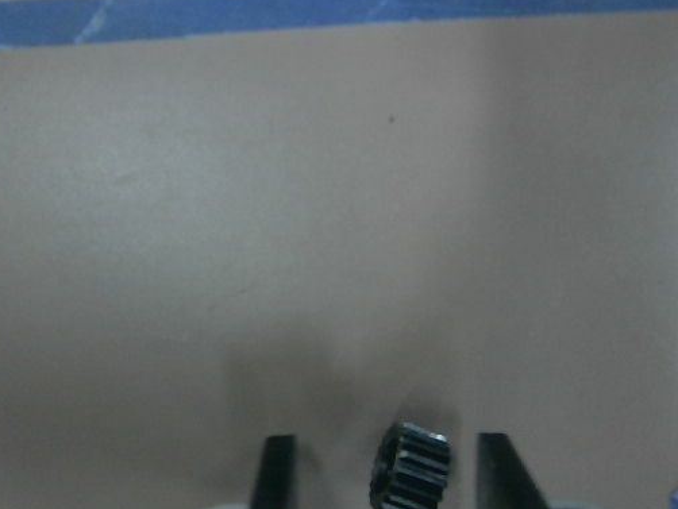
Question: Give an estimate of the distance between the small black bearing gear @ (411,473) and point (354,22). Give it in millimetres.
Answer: Roughly 105 mm

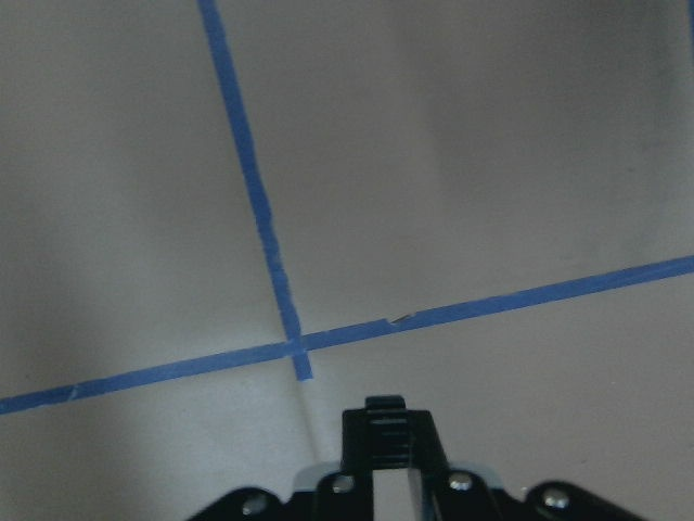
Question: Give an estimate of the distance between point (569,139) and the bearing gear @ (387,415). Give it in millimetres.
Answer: Roughly 195 mm

